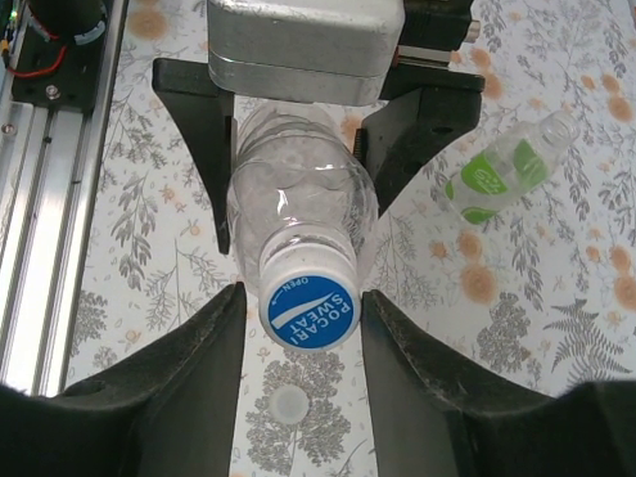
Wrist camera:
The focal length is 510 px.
To slide the pale cap at <289, 408> away from the banded bottle at <499, 174>, which way do I push it, right or left, from the camera's view?
[a] left [b] right
a
Suppose a detector swapped the horizontal pixel positions of the banded bottle at <499, 174> and the pale cap at <289, 408>, with x growing rightward. Would the x-value it gives the pale cap at <289, 408> be too small or too large?
[a] too large [b] too small
a
A robot ignoring depth compares the image sizes of the blue cap at <309, 301> and the banded bottle at <499, 174>. Would it underestimate or overestimate the true size of the banded bottle at <499, 174> relative to the blue cap at <309, 301>?
[a] overestimate [b] underestimate
b
If a sensor reports each object's distance from the lens in meters, which reading would be higher, the banded bottle at <499, 174> or the blue cap at <309, 301>?
[a] the blue cap [b] the banded bottle
b
In pixel coordinates where y counts downward from the top row, which of the blue cap at <309, 301> or the pale cap at <289, 408> has the smaller y value?
[a] the blue cap [b] the pale cap
a
